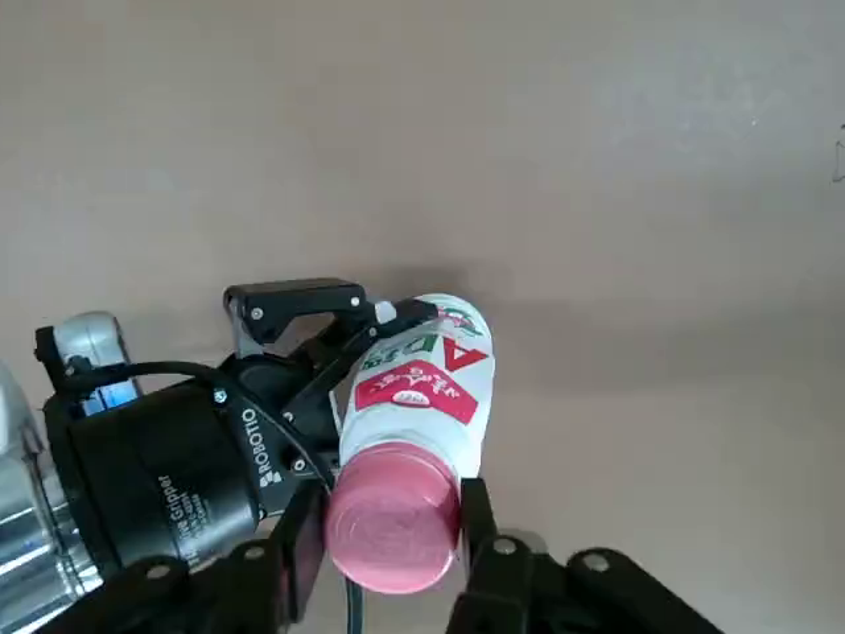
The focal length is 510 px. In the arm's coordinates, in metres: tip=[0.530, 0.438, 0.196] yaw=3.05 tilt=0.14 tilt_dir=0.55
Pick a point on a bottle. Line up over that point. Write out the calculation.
Bottle: pixel (417, 412)
Going straight down, the gripper lands at: (396, 498)
Error right in the image ≈ 0.003 m
Error up in the image ≈ 0.018 m
Image right, in the arm's axes = (cos(yaw), sin(yaw)) = (cos(3.05), sin(3.05)) = (-0.996, 0.091)
Image up, in the arm's axes = (-sin(yaw), cos(yaw)) = (-0.091, -0.996)
Move = error right * image right + error up * image up = 0.003 * (-0.996, 0.091) + 0.018 * (-0.091, -0.996) = (-0.005, -0.018) m
New position = tip + move = (0.530, 0.438) + (-0.005, -0.018) = (0.525, 0.420) m
Length of the move = sqrt((-0.005)^2 + (-0.018)^2) = 0.019 m
Lined up before moving (within 0.02 m)? 0.019 < 0.02, so yes
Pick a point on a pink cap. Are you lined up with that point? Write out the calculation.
Pink cap: pixel (394, 507)
Going straight down, the gripper lands at: (396, 498)
Error right in the image ≈ 0.002 m
Error up in the image ≈ 0.005 m
Image right, in the arm's axes = (cos(yaw), sin(yaw)) = (cos(3.05), sin(3.05)) = (-0.996, 0.091)
Image up, in the arm's axes = (-sin(yaw), cos(yaw)) = (-0.091, -0.996)
Move = error right * image right + error up * image up = 0.002 * (-0.996, 0.091) + 0.005 * (-0.091, -0.996) = (-0.002, -0.005) m
New position = tip + move = (0.530, 0.438) + (-0.002, -0.005) = (0.528, 0.433) m
Length of the move = sqrt((-0.002)^2 + (-0.005)^2) = 0.005 m
Lined up (within 0.02 m)? 0.005 < 0.02, so yes
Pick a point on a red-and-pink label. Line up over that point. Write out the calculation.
Red-and-pink label: pixel (417, 383)
Going straight down, the gripper lands at: (396, 498)
Error right in the image ≈ 0.002 m
Error up in the image ≈ 0.024 m
Image right, in the arm's axes = (cos(yaw), sin(yaw)) = (cos(3.05), sin(3.05)) = (-0.996, 0.091)
Image up, in the arm's axes = (-sin(yaw), cos(yaw)) = (-0.091, -0.996)
Move = error right * image right + error up * image up = 0.002 * (-0.996, 0.091) + 0.024 * (-0.091, -0.996) = (-0.004, -0.024) m
New position = tip + move = (0.530, 0.438) + (-0.004, -0.024) = (0.526, 0.414) m
Length of the move = sqrt((-0.004)^2 + (-0.024)^2) = 0.024 m
Lined up before moving (within 0.02 m)? 0.024 >= 0.02, so no
